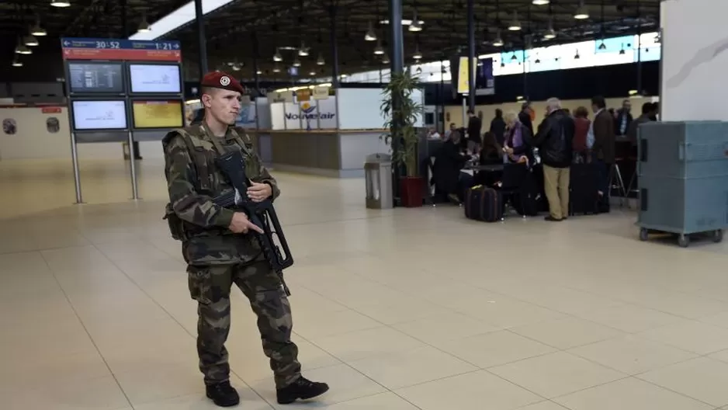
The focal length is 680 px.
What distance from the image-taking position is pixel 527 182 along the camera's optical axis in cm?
869

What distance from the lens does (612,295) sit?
4.85 m

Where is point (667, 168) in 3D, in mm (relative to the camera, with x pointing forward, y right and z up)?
(6551, 2933, 349)

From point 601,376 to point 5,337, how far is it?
363 centimetres

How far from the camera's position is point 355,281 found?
555 centimetres

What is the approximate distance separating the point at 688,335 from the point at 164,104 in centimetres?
1006

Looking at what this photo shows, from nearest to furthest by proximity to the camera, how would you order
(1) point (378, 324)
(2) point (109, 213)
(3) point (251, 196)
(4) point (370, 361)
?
(3) point (251, 196), (4) point (370, 361), (1) point (378, 324), (2) point (109, 213)

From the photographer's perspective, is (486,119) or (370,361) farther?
(486,119)

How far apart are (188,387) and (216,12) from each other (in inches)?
791

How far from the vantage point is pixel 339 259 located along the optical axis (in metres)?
6.45

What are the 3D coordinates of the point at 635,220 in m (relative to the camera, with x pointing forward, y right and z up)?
(8.23, 3.30, -0.18)

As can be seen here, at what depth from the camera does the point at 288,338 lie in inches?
122

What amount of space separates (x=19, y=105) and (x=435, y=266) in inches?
1067

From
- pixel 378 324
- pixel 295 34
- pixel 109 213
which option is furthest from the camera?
pixel 295 34

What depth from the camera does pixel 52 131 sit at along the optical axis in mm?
28859

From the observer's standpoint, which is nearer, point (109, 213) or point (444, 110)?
point (109, 213)

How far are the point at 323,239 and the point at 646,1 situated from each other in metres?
19.6

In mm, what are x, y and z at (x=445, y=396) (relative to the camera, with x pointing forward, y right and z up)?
(3180, 381, -899)

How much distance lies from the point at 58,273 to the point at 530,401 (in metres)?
4.77

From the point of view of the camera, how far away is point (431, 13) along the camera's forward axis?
24.5 m

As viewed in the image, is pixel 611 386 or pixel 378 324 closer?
pixel 611 386

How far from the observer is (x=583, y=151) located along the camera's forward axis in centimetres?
923

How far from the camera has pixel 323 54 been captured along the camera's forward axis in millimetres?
34750
